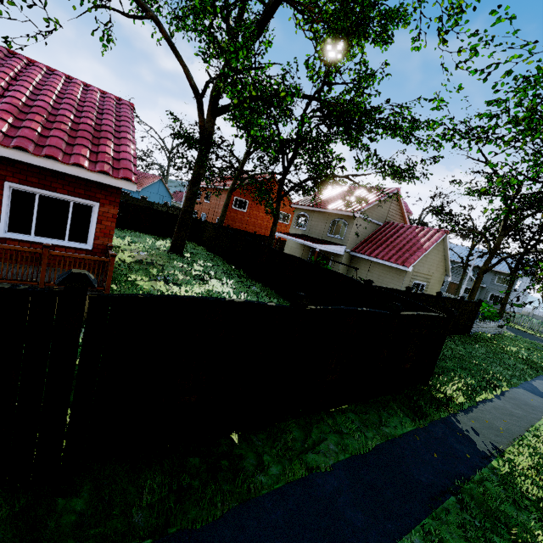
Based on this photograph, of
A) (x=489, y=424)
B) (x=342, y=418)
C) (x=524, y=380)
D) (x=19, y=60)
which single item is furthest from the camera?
(x=524, y=380)

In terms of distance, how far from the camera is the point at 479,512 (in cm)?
456

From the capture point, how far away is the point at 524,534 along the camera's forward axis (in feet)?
14.1

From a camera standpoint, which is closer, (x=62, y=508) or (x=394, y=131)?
(x=62, y=508)

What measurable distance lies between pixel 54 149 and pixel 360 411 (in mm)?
9728

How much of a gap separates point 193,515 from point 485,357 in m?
15.9

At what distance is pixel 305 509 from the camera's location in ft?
12.4

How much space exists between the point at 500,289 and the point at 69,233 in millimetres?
55188

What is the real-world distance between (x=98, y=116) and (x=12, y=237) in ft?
16.4

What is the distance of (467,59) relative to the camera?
14273 mm

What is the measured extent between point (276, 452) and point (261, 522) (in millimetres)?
1061

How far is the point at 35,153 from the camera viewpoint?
6.46m

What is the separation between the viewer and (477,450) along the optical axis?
20.2ft

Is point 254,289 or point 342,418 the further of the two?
point 254,289

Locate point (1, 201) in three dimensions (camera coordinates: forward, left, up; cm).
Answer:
(685, 682, 177)

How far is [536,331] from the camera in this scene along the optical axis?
32062 mm

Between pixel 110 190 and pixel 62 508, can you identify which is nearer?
pixel 62 508

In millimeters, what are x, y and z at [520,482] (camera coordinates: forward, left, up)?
(5527, -5070, -4292)

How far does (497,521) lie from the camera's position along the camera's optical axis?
4.48 meters

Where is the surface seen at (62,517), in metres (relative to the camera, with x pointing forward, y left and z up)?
(2.96, 2.28, -2.69)

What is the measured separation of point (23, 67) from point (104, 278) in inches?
318

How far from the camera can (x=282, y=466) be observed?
4.38 meters

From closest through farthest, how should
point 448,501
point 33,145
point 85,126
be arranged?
point 448,501 → point 33,145 → point 85,126
